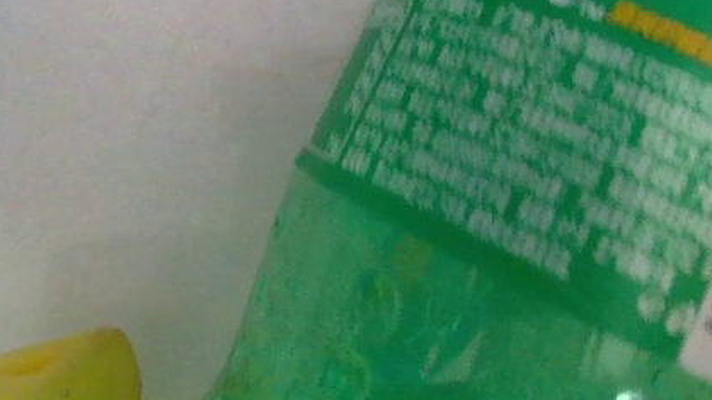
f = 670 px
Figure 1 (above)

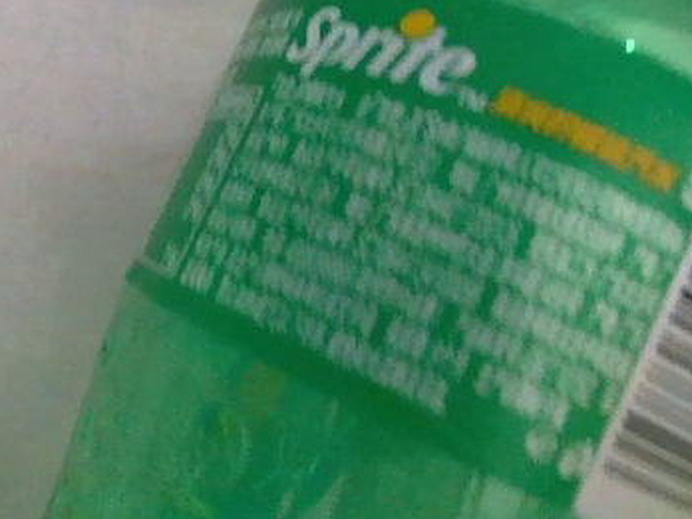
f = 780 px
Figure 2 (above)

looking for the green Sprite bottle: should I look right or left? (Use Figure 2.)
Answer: Right.
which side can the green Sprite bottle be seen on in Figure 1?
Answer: Right.
